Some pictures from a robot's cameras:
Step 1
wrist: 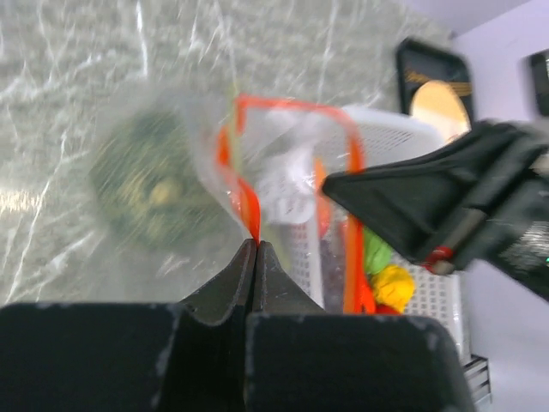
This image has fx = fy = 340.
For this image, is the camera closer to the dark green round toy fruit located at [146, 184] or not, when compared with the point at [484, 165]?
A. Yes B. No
B. No
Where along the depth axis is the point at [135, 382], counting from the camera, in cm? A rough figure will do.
3 centimetres
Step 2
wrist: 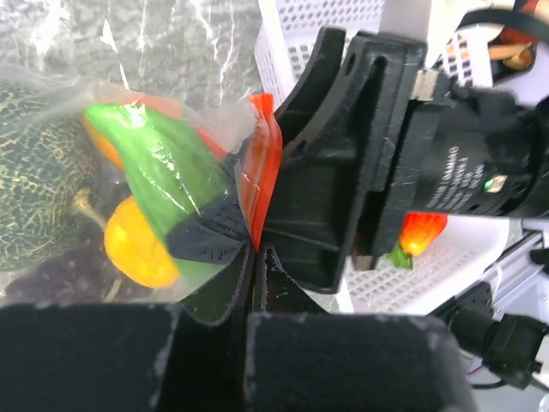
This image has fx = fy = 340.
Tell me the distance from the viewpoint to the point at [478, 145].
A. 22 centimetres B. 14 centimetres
B. 14 centimetres
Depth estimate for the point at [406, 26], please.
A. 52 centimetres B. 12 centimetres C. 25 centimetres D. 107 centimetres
B. 12 centimetres
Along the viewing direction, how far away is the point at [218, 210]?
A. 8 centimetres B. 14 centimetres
B. 14 centimetres
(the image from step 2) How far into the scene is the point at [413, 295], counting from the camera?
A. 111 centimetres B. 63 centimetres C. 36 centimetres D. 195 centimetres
C. 36 centimetres
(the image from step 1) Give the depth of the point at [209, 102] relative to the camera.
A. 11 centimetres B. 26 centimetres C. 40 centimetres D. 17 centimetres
C. 40 centimetres
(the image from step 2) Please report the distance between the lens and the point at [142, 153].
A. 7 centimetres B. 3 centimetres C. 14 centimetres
C. 14 centimetres
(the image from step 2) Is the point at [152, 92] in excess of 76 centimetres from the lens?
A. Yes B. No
B. No
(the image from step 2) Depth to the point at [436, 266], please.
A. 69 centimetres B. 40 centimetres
B. 40 centimetres
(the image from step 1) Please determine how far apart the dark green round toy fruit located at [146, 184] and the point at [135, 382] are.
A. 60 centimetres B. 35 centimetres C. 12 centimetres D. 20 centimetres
B. 35 centimetres
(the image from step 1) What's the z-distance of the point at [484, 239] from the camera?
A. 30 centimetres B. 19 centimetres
B. 19 centimetres
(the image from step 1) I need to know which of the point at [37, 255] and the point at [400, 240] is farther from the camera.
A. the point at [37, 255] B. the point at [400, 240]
A. the point at [37, 255]
